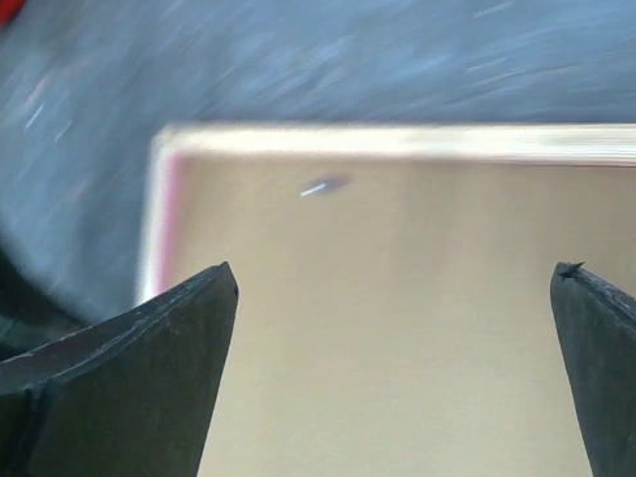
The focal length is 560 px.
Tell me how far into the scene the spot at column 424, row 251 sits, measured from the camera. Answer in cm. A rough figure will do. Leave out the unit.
27
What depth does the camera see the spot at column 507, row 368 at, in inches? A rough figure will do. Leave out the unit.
10
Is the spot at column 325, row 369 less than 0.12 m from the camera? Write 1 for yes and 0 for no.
0
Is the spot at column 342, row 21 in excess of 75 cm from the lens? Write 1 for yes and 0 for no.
0
